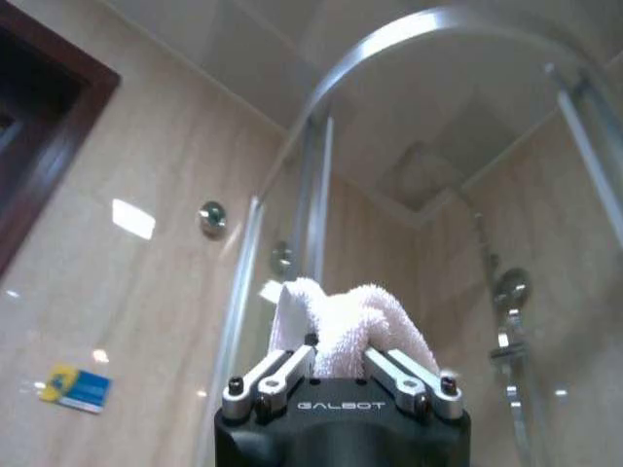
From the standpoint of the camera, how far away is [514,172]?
4.131ft

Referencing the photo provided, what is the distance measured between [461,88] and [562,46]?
0.476 m

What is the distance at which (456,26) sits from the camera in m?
0.681

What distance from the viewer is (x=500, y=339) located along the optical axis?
105.2 centimetres

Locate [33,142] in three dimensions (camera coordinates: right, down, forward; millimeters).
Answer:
(-836, -211, 932)

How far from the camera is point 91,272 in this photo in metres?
0.799

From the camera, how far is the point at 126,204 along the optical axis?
913 millimetres

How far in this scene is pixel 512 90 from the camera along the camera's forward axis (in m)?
1.148

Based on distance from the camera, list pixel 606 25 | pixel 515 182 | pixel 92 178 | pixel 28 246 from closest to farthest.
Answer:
pixel 28 246, pixel 92 178, pixel 606 25, pixel 515 182

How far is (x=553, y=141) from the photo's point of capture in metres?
1.165

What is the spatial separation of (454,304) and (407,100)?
25.55 inches

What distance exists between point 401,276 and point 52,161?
1.316 meters

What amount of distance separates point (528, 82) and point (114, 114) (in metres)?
1.411

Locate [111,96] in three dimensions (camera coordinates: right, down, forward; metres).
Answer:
(-0.658, -0.341, 1.014)

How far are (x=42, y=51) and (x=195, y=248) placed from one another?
622 mm

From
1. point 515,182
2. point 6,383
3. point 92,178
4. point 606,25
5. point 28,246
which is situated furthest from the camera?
point 515,182

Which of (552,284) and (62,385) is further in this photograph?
(552,284)

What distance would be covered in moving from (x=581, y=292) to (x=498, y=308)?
231 mm

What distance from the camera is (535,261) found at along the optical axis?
1078 mm

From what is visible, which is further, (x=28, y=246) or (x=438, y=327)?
(x=438, y=327)

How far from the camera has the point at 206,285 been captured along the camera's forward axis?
3.125ft

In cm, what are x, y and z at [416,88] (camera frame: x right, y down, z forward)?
(38.2, -42.3, 118.9)

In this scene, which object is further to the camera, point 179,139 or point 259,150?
point 259,150
